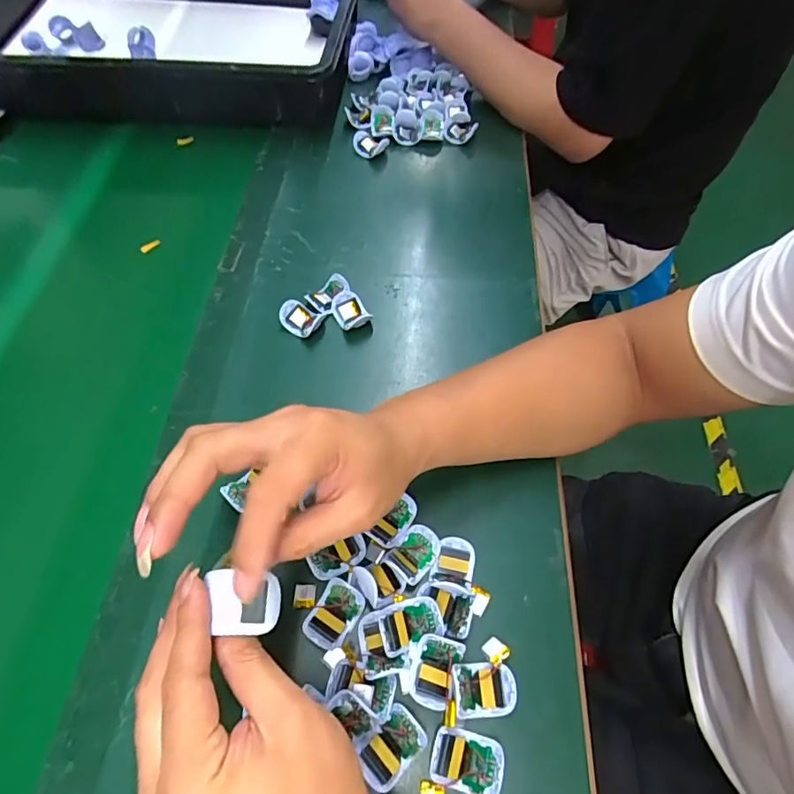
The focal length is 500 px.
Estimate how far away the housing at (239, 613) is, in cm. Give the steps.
Edge pixels: (209, 601), (281, 601)
Actual size ≈ 3.6 cm
Size in pixels = 281 - 209 = 72 px
Depth = focal length * actual size / size in pixels = 500 * 3.6 / 72 = 25.0 cm
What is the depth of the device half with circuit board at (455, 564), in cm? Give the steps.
Edge pixels: (460, 537), (449, 581)
Actual size ≈ 3.3 cm
Size in pixels = sqrt((460 - 449)^2 + (581 - 537)^2) = 45 px
Depth = focal length * actual size / size in pixels = 500 * 3.3 / 45 = 36.7 cm
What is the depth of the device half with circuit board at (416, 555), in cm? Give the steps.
Edge pixels: (434, 533), (400, 572)
Actual size ≈ 3.8 cm
Size in pixels = sqrt((434 - 400)^2 + (572 - 533)^2) = 52 px
Depth = focal length * actual size / size in pixels = 500 * 3.8 / 52 = 36.5 cm
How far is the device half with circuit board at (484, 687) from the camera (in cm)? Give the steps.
Edge pixels: (453, 691), (516, 691)
Actual size ≈ 4.0 cm
Size in pixels = 516 - 453 = 63 px
Depth = focal length * actual size / size in pixels = 500 * 4.0 / 63 = 31.7 cm
